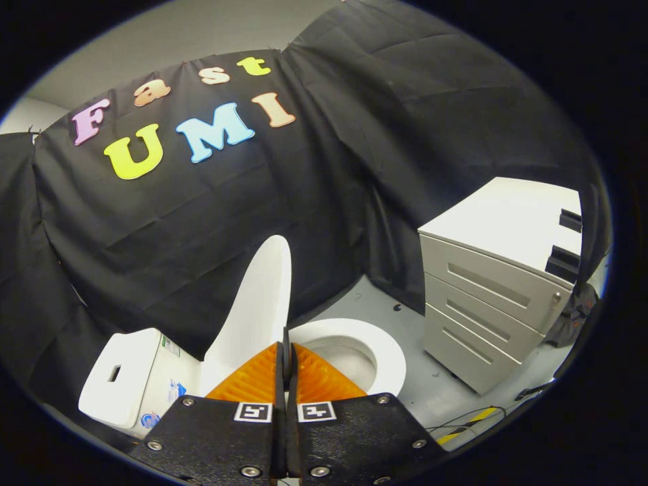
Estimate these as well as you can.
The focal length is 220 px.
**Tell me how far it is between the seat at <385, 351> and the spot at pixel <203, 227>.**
About 98.0 centimetres.

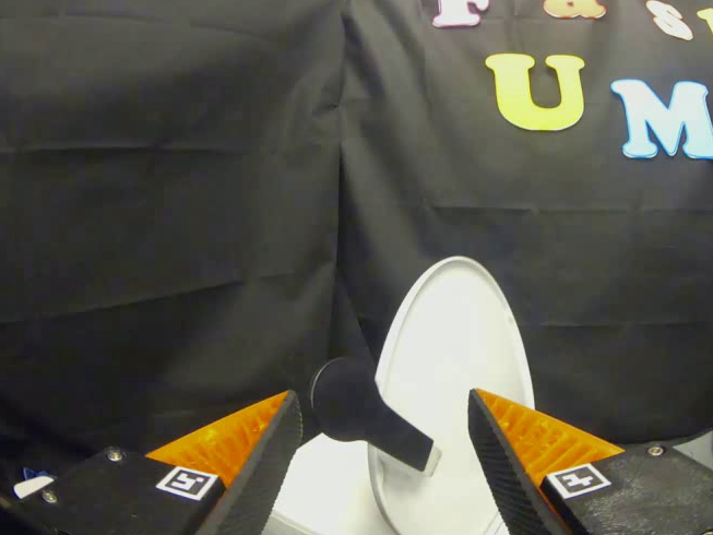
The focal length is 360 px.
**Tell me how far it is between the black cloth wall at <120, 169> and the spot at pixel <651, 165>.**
About 145.3 centimetres.

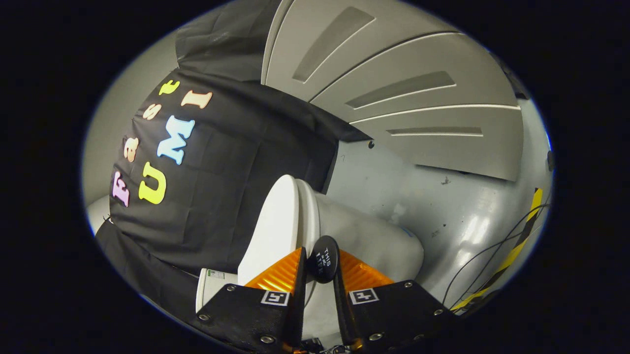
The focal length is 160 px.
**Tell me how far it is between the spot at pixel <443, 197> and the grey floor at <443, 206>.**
About 3.6 centimetres.

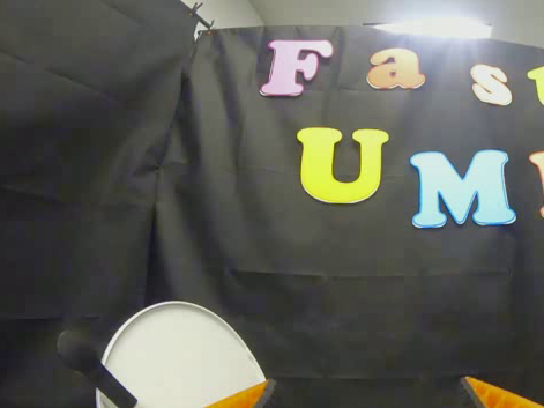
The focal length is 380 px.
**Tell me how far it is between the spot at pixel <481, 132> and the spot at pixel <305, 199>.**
About 76.9 centimetres.

